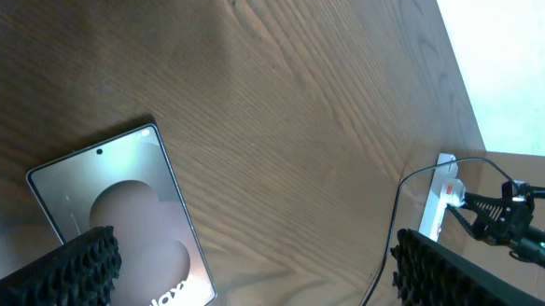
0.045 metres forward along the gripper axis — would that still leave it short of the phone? yep
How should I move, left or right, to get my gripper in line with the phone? left
